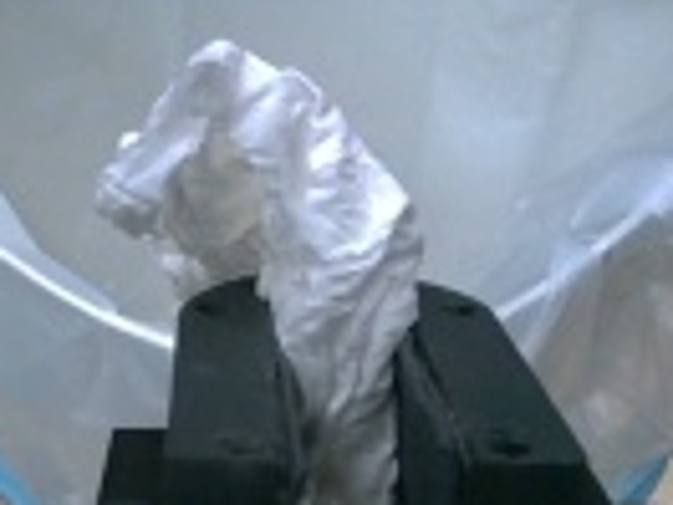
Query: How far away from the viewer does the point at x=619, y=410 sit (inches)? Tell me briefly.
Result: I'd estimate 9.9 in.
Query: The point at x=670, y=425 is how far from the camera (inches)? Tell me briefly.
Result: Looks like 10.2 in.
Query: How far away does the point at x=364, y=390 sit from the point where this was shot (inches)? Tell me briefly.
Result: Close to 3.9 in.
